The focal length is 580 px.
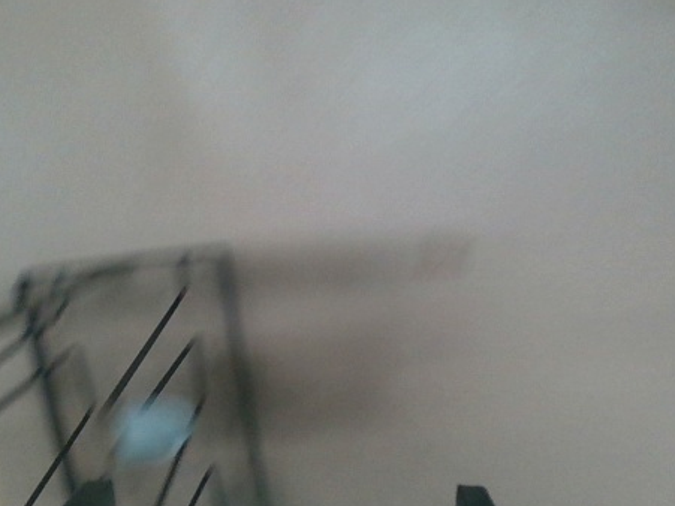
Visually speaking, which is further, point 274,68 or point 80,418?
point 80,418

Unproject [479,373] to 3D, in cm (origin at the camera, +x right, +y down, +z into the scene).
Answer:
(9.0, 7.6, 36.3)

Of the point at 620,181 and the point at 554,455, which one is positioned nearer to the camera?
the point at 620,181

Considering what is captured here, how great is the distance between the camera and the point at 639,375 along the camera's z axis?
36.1 centimetres

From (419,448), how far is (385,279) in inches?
4.53

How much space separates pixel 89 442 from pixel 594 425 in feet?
1.090

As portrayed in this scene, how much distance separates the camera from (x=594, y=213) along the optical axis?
1.137 ft

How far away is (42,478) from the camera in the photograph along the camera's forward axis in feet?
1.251

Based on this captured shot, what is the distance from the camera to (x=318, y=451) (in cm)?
37.4

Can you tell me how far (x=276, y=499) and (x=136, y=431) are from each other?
19.9 centimetres

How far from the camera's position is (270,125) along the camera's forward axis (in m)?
0.343

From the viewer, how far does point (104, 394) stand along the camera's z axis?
372 millimetres

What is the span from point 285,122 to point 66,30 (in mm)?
136

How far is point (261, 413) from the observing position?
1.217ft

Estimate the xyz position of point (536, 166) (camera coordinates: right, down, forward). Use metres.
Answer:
(0.116, -0.050, 0.343)

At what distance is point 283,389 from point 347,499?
0.088 meters

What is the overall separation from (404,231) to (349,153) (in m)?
0.057

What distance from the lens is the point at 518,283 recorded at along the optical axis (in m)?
0.354

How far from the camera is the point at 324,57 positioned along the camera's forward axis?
0.337 m

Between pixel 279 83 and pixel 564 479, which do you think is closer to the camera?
pixel 279 83

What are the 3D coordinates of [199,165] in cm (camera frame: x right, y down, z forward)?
(-8.2, -5.2, 34.8)
